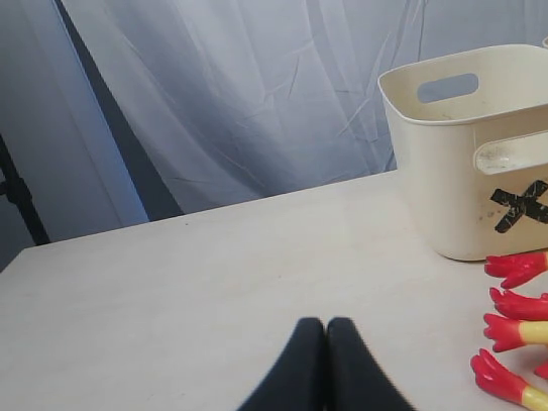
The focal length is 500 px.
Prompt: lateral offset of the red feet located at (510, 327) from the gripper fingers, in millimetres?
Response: 116 right

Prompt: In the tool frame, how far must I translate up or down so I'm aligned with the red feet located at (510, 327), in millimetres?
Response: 101 down

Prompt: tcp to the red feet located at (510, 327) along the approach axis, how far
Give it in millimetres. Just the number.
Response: 169

